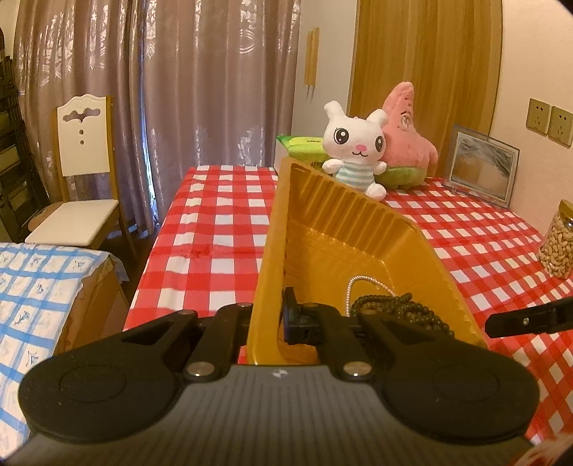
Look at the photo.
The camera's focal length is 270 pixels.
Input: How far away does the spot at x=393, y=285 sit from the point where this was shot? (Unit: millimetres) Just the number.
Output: 300
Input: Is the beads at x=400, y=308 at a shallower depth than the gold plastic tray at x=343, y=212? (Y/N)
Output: Y
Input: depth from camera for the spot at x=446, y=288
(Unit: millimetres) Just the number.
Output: 219
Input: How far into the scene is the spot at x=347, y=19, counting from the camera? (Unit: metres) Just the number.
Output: 0.498
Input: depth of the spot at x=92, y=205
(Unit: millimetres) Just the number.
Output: 1059
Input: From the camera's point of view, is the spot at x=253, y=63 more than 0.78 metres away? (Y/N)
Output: Y
